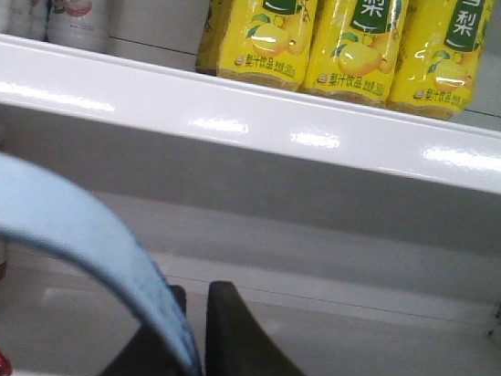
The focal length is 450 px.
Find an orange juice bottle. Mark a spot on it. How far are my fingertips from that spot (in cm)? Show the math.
Where the fingertips would meet: pixel (199, 310), depth ≈ 12.0 cm
Orange juice bottle: pixel (443, 41), depth ≈ 31.8 cm
Forward = object depth - fingertip depth = 31.8 - 12.0 = 19.8 cm
Right of the fingertips ≈ 17.1 cm
Down from the fingertips ≈ -14.0 cm
Total distance = sqrt(forward^2 + right^2 + down^2) = sqrt(19.8^2 + 17.1^2 + (-14.0)^2) = 29.7 cm
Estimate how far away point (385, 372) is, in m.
0.55
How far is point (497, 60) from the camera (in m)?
0.58
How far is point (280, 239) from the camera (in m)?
0.64
